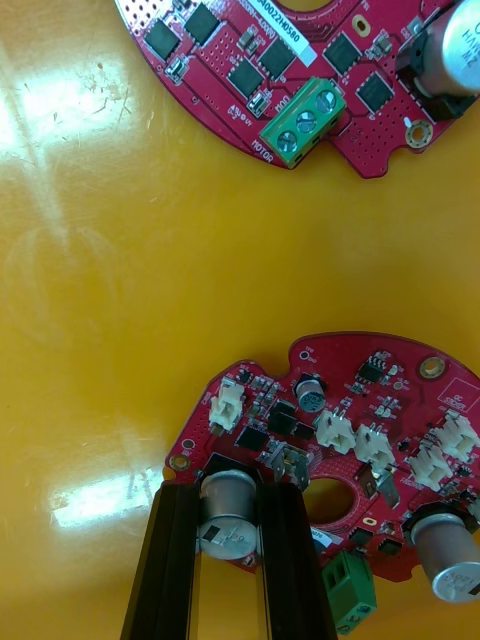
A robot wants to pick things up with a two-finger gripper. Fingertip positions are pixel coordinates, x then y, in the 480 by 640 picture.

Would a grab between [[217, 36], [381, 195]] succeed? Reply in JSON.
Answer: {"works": true}

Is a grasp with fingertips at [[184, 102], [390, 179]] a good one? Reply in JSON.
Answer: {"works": true}

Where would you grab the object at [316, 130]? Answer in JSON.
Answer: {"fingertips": [[244, 67], [345, 182]]}

